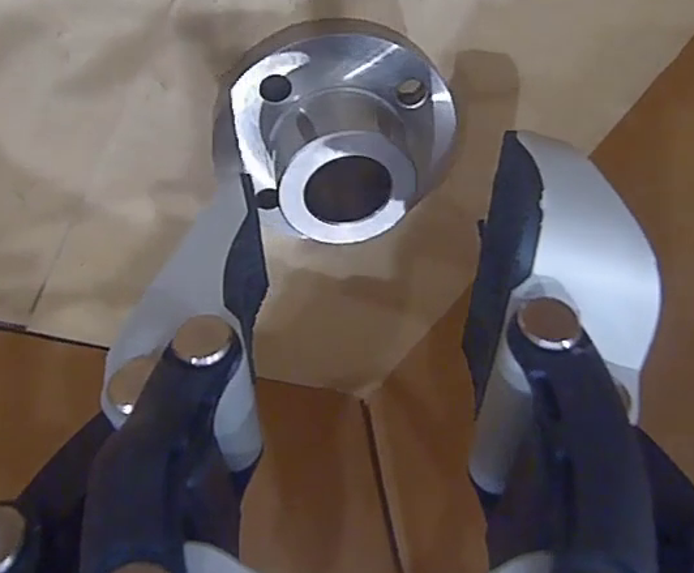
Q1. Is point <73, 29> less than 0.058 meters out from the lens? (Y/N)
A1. N

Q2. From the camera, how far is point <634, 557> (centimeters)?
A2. approx. 6.6 centimeters

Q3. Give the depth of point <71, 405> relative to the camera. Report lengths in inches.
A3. approx. 6.9 inches

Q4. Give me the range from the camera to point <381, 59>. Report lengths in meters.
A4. approx. 0.126 meters

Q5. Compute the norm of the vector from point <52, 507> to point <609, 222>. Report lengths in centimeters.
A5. approx. 8.7 centimeters

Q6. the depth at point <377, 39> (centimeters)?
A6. approx. 12.3 centimeters

